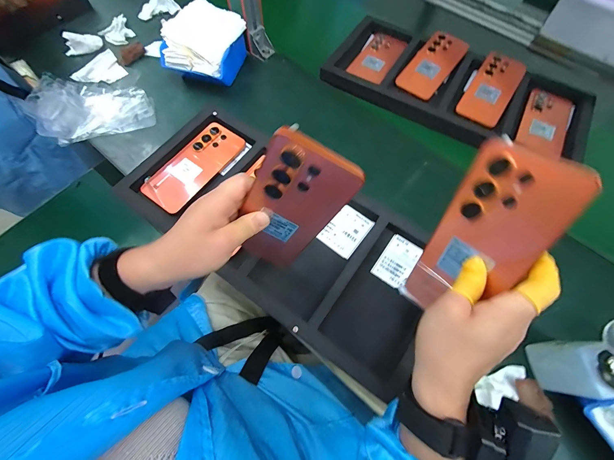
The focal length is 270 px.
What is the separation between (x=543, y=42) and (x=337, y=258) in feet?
2.343

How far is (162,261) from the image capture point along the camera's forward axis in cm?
23.8

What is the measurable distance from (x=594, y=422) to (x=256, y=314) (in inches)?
19.63

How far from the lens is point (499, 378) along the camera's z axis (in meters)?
0.345

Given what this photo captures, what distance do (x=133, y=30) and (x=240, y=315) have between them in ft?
2.214

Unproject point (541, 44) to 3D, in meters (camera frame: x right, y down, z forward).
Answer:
(0.532, -0.422, 0.623)

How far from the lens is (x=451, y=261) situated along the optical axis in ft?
0.858

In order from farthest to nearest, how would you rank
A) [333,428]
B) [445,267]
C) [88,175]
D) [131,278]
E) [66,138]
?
[88,175], [66,138], [333,428], [445,267], [131,278]

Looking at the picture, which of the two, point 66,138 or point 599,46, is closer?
point 66,138

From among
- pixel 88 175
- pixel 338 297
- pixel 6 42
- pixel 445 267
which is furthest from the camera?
pixel 88 175

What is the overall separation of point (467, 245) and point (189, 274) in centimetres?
25.1

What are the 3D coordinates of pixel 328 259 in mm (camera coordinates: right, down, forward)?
(31, 43, 404)

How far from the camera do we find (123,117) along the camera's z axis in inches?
19.81

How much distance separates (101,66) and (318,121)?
0.453m

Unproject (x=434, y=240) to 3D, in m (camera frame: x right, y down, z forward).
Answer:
(0.124, 0.010, 0.267)

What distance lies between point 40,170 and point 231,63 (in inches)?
26.35

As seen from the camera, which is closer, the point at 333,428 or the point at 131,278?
the point at 131,278

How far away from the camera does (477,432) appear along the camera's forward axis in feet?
0.636

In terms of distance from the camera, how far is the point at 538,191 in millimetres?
202

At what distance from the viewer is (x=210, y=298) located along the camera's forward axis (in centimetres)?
56.2

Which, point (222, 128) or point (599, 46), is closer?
point (222, 128)

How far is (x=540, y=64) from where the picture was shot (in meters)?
0.609

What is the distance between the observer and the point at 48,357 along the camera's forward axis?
0.231 metres
